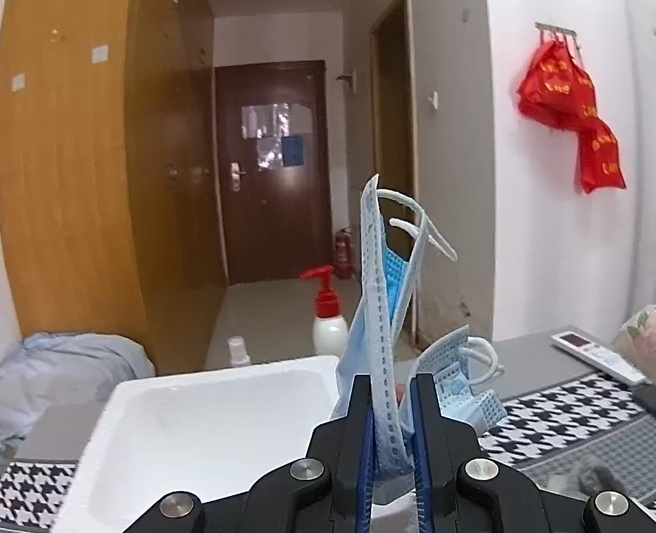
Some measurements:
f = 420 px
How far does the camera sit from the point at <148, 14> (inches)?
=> It's roughly 55.3 in from the lens.
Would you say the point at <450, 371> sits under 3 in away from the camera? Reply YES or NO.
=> NO
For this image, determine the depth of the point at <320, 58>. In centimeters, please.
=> Maybe 364.3 cm.
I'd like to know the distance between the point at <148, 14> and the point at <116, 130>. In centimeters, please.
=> Looks like 58.3 cm.
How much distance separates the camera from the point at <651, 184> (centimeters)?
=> 148.0 cm from the camera.
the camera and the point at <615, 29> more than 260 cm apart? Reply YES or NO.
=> NO
